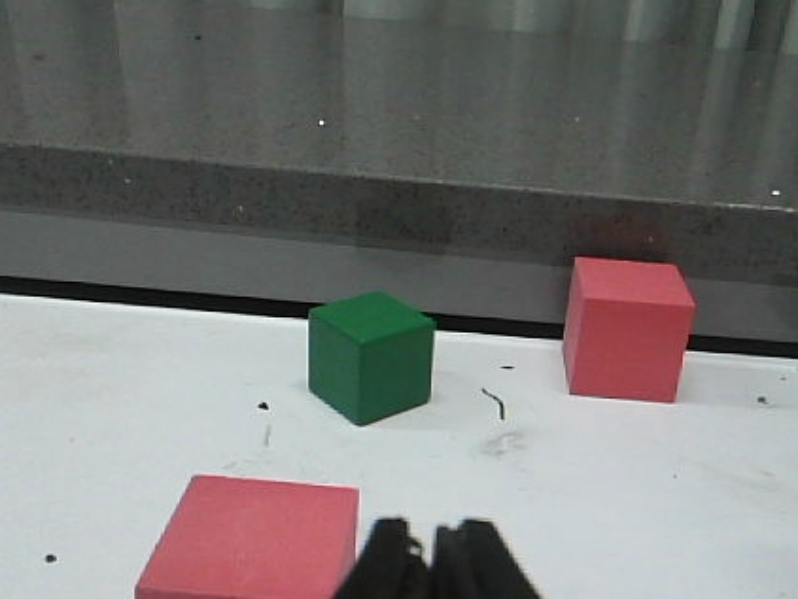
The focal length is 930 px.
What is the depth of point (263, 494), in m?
0.315
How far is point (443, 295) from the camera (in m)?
0.579
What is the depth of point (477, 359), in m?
0.551
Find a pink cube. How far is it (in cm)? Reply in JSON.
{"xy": [628, 318], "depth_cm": 49.5}
